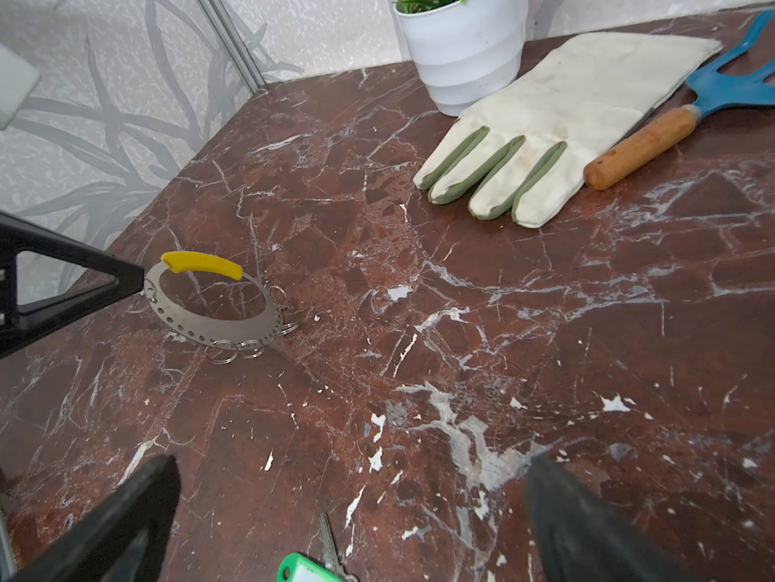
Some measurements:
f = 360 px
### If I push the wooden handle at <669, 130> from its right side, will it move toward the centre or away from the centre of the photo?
Toward the centre.

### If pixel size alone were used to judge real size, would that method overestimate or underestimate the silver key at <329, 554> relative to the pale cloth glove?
Overestimate.

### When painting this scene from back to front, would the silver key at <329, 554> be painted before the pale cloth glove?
No.

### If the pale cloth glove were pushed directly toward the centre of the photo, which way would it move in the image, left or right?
Left.

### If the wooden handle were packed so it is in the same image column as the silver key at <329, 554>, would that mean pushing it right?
No.

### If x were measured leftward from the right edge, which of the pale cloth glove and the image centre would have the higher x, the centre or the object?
The centre.

